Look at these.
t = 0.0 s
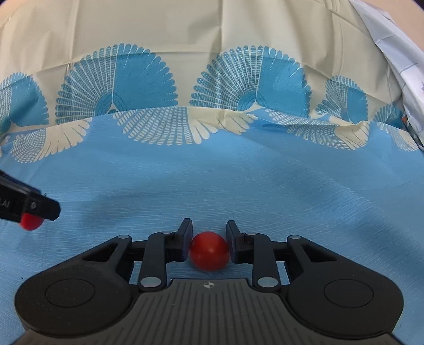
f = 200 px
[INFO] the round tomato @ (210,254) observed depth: 117 millimetres
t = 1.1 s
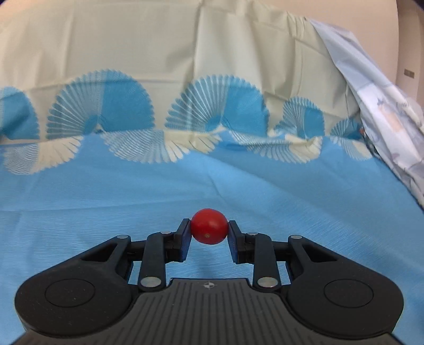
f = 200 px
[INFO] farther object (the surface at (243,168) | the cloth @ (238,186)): the surface at (243,168)
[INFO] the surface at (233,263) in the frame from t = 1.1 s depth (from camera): 192 millimetres
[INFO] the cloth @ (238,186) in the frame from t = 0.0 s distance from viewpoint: 213 millimetres
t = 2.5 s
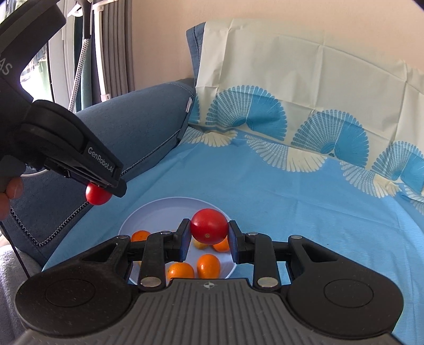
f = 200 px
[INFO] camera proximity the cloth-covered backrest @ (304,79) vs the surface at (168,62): the cloth-covered backrest @ (304,79)
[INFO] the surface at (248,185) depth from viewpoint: 461 millimetres
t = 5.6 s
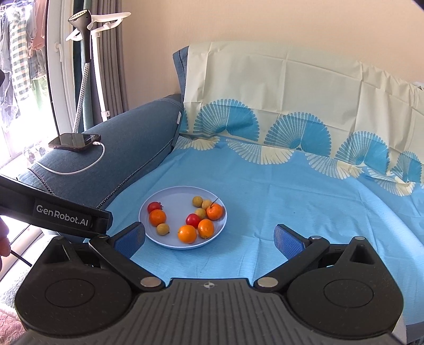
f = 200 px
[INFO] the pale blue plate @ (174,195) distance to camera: 508 millimetres
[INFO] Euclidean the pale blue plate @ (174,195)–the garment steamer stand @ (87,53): 754 millimetres
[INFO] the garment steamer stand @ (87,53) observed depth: 624 millimetres
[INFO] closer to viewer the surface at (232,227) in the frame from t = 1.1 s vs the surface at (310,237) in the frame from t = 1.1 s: the surface at (232,227) in the frame from t = 1.1 s
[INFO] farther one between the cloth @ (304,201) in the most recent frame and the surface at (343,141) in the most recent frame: the surface at (343,141) in the most recent frame
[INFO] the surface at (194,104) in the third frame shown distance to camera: 638 millimetres
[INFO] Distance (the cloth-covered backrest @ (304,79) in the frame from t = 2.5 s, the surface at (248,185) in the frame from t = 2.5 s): 370 millimetres
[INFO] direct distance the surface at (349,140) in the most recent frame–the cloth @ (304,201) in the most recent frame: 383 millimetres
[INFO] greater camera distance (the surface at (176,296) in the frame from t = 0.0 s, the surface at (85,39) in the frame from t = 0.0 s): the surface at (85,39) in the frame from t = 0.0 s
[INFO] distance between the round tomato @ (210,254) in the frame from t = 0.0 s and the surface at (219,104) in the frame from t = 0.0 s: 333 millimetres
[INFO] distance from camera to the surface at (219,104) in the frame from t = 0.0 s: 385 millimetres
